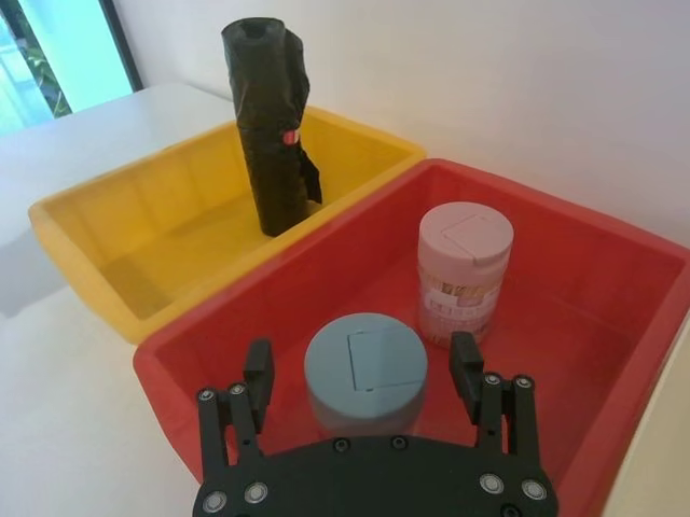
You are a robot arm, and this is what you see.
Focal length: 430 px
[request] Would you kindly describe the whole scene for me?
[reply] A black gripper reaches over a red bin that holds a container with a blue-grey lid and another with a pink lid. Beside it, a yellow bin holds an upright black roll that looks like wrapped plastic. The bins rest on a pale surface next to a white wall.
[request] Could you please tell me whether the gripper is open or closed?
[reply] It is open.
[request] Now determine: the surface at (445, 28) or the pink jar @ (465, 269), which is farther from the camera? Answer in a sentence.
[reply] That would be the surface at (445, 28).
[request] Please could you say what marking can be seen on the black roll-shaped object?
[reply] A small red mark.
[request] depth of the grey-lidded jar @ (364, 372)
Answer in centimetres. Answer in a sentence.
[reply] The depth is 16.2 cm.
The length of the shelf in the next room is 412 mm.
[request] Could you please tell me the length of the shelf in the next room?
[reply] 412 mm.
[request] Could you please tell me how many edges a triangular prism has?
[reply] Nine edges.
